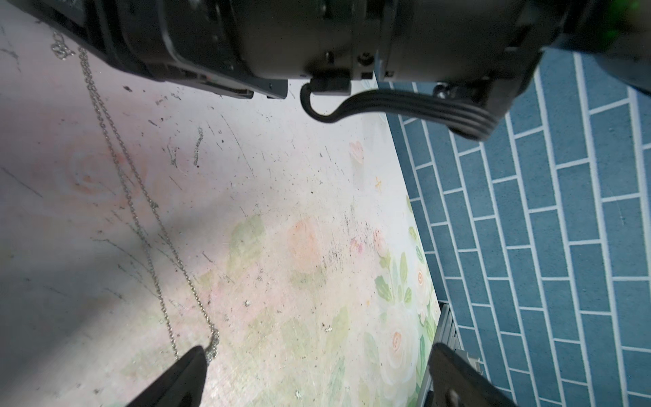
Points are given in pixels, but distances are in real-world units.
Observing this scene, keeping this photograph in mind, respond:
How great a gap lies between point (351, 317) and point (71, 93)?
10.84 inches

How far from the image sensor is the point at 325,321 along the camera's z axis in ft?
0.752

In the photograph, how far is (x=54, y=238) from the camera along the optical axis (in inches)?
4.15

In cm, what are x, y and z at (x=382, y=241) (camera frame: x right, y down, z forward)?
(9.8, 3.4, 34.5)

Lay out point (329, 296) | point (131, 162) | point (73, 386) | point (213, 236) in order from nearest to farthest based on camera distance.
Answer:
point (73, 386) < point (131, 162) < point (213, 236) < point (329, 296)

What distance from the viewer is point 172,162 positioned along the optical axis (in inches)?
5.75

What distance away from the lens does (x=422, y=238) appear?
0.524 m

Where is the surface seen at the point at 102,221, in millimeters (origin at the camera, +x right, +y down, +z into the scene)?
(-112, 2, 118)

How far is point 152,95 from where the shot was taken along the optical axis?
0.143 meters

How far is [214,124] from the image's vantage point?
6.74 inches

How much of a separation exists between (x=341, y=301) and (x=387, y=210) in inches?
7.04

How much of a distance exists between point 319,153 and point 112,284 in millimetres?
206

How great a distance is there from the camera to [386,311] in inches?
12.72

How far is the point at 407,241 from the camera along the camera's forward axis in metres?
0.419

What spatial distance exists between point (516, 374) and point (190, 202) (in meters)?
0.716

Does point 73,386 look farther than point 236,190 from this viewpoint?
No

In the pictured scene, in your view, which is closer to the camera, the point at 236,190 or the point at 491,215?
the point at 236,190

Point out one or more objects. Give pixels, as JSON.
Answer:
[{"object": "thin silver necklace", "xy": [116, 158]}]
